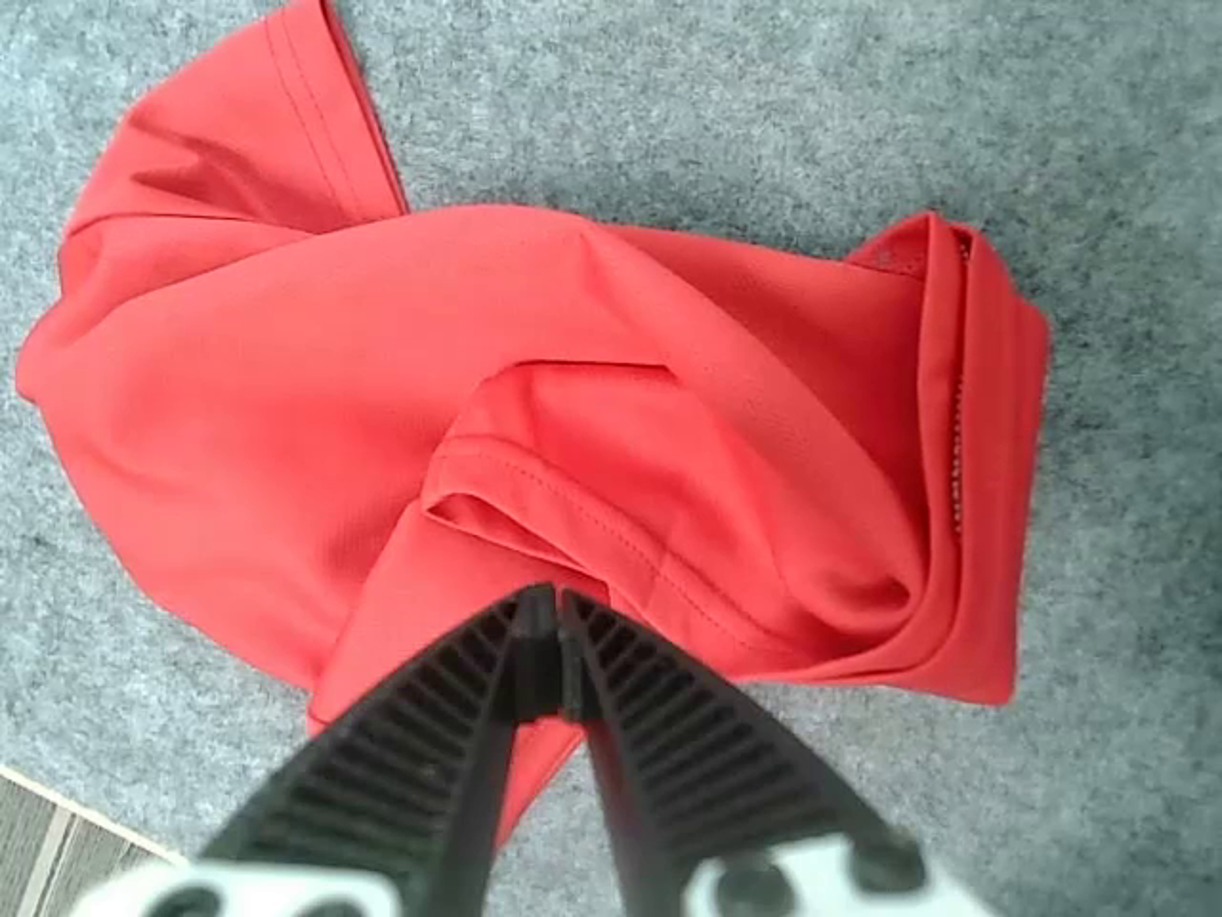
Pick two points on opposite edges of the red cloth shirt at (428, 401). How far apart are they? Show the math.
Real size: about 24.1 cm
Endpoints: (61, 274), (1015, 606)
Size in the image = sqrt((1015 - 61)^2 + (606 - 274)^2) = 1010 px
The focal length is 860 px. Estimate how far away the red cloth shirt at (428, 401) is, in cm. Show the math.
Depth = focal length * real size / size in the image = 860 * 24.1 / 1010 = 20.5 cm
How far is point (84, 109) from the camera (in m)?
0.244
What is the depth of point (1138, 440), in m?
0.228
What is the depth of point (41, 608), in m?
0.269
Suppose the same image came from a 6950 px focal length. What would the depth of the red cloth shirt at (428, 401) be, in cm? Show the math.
Depth = focal length * real size / size in the image = 6950 * 24.1 / 1010 = 165.8 cm
